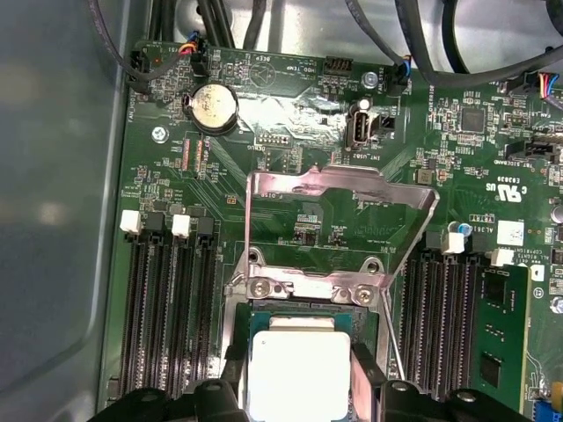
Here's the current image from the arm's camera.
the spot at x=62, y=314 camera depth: 125 mm
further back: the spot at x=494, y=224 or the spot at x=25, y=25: The spot at x=494, y=224
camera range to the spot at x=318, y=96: 163 mm
